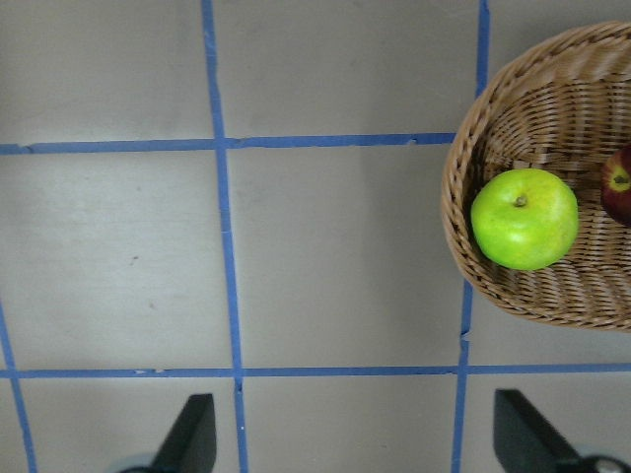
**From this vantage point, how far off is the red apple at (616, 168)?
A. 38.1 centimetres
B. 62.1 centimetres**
A.

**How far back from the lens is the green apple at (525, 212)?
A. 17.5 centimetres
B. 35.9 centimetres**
B.

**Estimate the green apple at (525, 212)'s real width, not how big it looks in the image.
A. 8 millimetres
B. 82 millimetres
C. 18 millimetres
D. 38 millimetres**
B.

